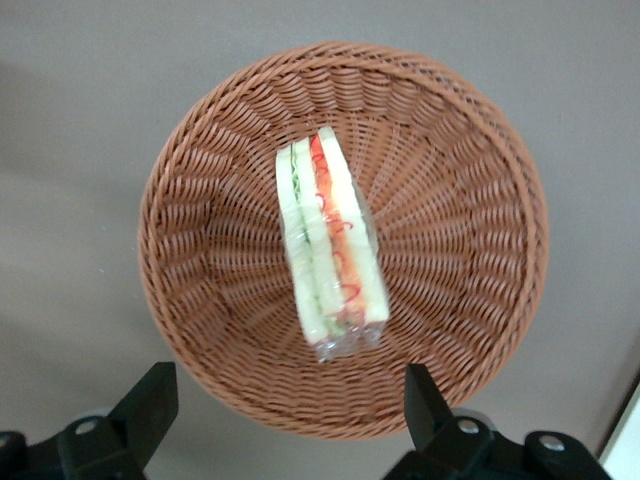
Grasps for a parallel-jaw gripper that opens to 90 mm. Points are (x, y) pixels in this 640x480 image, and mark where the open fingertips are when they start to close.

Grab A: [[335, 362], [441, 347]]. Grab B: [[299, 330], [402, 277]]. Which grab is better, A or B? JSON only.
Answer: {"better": "B", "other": "misses"}

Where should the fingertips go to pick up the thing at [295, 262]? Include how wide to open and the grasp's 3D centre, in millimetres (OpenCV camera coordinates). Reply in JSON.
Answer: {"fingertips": [[278, 297], [395, 244]], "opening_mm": 77, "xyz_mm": [8, 15, 230]}

